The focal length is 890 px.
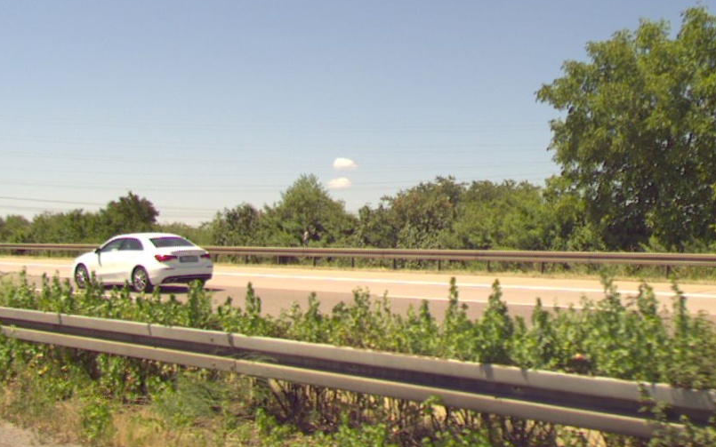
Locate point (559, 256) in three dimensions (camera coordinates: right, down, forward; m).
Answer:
(5.89, 0.94, 25.57)

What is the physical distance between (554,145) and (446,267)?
6.15m

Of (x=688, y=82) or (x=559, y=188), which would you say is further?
(x=559, y=188)

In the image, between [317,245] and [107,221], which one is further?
[107,221]

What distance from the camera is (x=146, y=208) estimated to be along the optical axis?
48.2 m

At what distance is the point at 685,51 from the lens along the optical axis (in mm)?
26378

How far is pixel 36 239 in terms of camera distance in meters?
53.7

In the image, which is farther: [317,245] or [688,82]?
[317,245]

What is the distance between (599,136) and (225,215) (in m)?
19.3

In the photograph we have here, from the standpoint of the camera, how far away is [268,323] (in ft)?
49.4

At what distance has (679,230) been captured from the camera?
26.3m

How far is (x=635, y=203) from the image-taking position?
27348 millimetres

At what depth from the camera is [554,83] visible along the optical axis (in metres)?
27.1

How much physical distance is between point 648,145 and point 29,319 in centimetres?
2115

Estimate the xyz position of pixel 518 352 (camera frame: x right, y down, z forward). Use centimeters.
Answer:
(206, 161, 1126)

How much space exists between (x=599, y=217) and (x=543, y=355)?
61.5ft

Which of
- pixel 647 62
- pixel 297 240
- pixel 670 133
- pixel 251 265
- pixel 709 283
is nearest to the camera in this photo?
pixel 251 265

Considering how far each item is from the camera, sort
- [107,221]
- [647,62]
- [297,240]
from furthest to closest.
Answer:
[107,221] > [297,240] > [647,62]

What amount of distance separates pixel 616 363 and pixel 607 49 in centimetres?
1959

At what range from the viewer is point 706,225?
25.7m

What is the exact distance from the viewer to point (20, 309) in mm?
9502

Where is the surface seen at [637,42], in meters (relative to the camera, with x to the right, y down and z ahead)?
(9.02, -5.67, 28.00)

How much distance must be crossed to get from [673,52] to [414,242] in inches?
463
